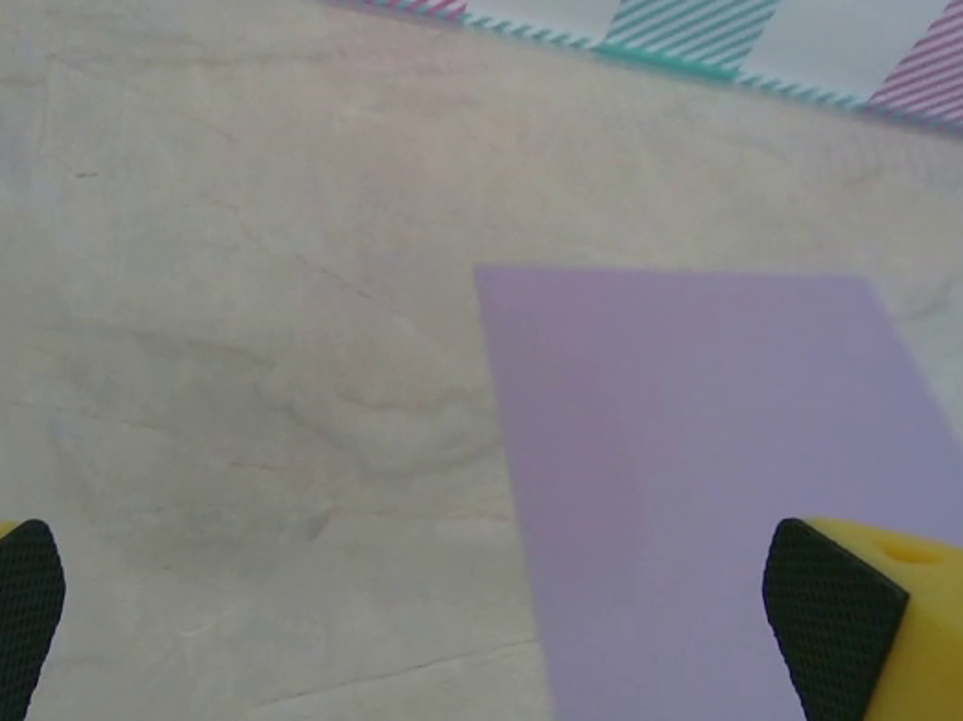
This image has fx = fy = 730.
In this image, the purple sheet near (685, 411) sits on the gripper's right.
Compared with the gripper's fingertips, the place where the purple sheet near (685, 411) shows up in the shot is higher.
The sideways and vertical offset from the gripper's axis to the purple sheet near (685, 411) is 11 centimeters to the right and 9 centimeters down.
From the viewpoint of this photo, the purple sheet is 28 centimeters away.
